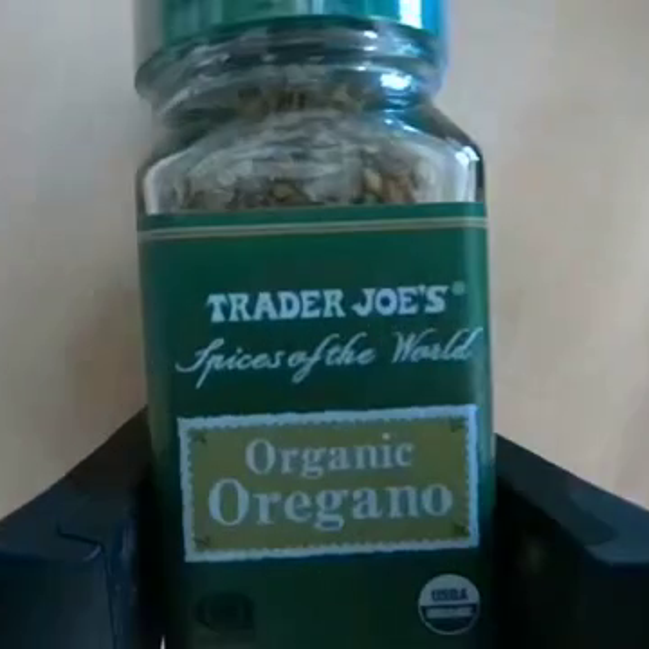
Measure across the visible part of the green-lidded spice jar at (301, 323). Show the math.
Real span ≈ 4.0 cm
Edges: (145, 329), (487, 318)
Apparent span = √((487 - 145)² + (329 - 318)²) = 342 px
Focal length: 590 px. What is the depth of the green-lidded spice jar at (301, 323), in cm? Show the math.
Depth = focal length · real span / apparent span = 590 · 4.0 / 342 = 6.9 cm
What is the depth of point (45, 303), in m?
0.104
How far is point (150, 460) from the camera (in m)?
0.080
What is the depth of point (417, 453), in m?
0.066
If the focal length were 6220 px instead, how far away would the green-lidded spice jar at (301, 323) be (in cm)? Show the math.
Depth = focal length · real span / apparent span = 6220 · 4.0 / 342 = 72.7 cm
